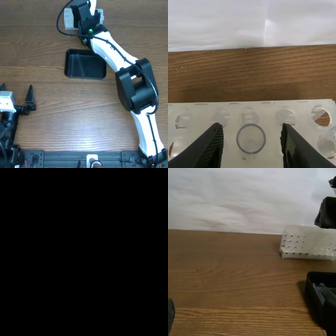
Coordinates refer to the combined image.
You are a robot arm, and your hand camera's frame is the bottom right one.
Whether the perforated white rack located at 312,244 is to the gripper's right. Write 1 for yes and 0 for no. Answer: 1
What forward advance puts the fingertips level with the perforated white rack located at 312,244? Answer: 0.374 m.
